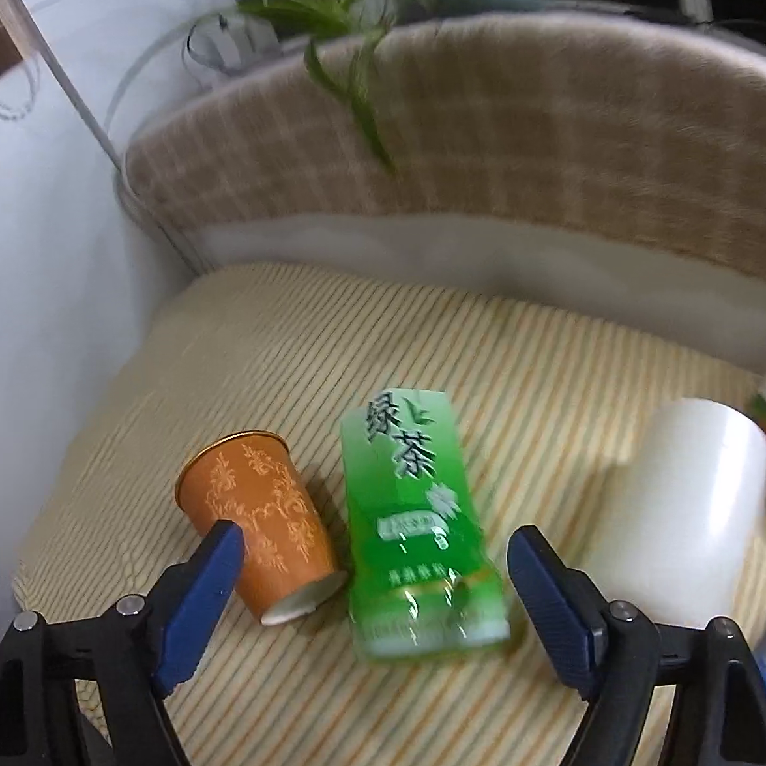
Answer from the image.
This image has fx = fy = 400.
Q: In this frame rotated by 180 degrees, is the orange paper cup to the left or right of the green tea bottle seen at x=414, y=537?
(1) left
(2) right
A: 2
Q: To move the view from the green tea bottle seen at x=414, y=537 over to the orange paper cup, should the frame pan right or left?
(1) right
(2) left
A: 2
